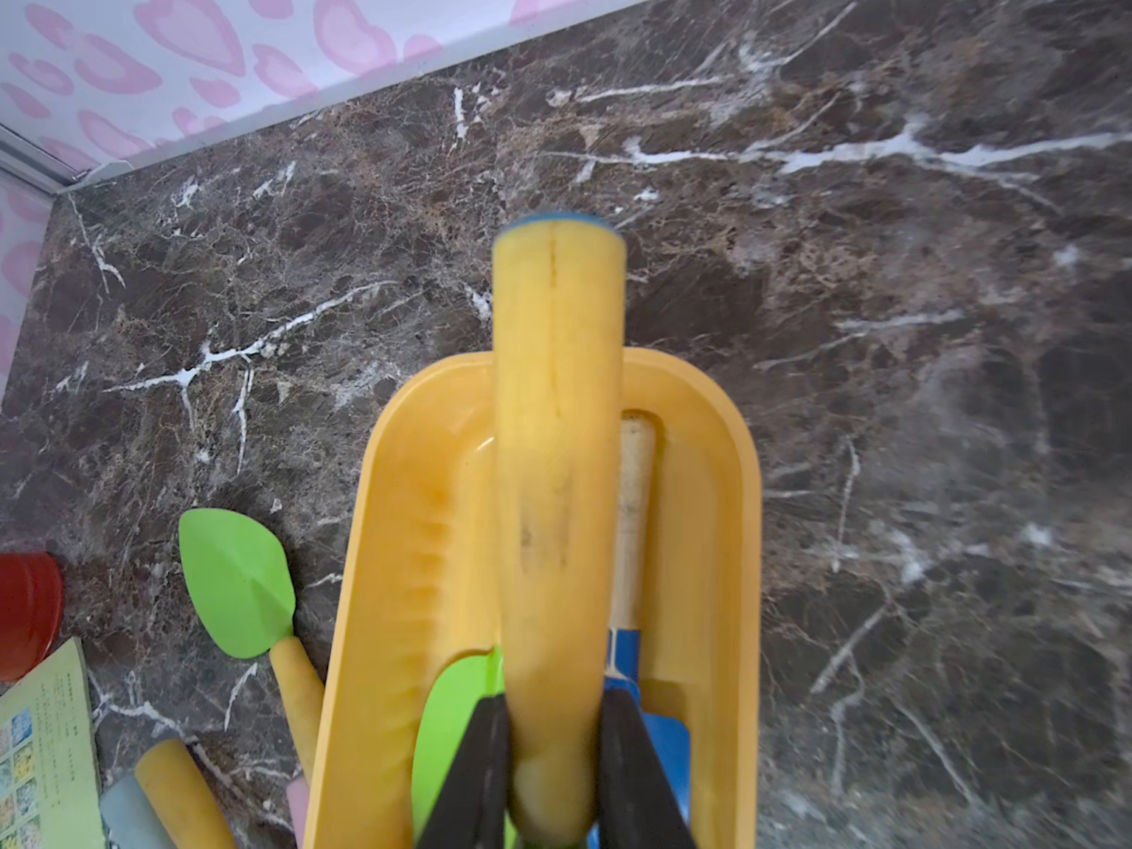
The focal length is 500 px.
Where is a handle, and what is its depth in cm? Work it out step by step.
Position in the image: (543, 493)
Endpoints: (498, 531), (614, 531)
Size in the image = 614 - 498 = 116 px
Real size ≈ 1.8 cm
Distance from the camera = focal length * real size / size in the image = 500 * 1.8 / 116 = 7.8 cm
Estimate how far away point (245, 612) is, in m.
0.307
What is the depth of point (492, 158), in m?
0.316
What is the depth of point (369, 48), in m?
0.377
